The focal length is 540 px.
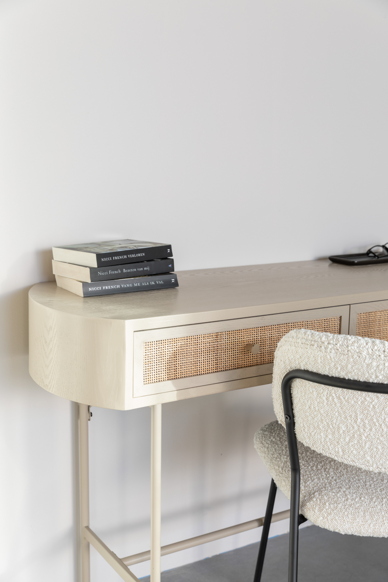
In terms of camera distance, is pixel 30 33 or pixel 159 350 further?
pixel 30 33

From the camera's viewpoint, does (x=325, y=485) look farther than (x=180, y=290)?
No

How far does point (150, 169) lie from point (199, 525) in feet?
3.47

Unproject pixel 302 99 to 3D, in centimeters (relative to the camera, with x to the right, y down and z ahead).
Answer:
(33, -58, 165)

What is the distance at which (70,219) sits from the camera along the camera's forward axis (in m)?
1.32

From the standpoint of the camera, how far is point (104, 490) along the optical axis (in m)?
1.44

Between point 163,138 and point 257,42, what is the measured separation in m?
0.42

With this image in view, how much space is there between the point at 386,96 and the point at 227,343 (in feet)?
4.03

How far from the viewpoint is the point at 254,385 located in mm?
1109

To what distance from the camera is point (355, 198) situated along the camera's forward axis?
71.5 inches

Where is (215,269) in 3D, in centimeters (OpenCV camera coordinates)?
(6, -6, 153)

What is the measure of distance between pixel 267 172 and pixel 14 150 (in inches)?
29.0

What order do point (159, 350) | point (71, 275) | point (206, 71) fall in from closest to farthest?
point (159, 350) < point (71, 275) < point (206, 71)

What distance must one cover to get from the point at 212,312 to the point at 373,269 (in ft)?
2.49

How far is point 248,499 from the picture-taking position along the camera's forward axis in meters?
1.72

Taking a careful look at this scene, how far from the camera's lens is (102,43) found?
1.29 meters

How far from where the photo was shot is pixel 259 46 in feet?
5.03

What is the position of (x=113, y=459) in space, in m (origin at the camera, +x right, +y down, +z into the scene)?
(-0.22, 0.46, 1.45)

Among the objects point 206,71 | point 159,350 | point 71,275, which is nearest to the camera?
point 159,350

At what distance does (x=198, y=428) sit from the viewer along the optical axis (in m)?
1.58

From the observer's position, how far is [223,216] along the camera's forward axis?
155 cm

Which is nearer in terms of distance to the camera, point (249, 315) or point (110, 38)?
point (249, 315)

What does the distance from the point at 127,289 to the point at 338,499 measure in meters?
0.59
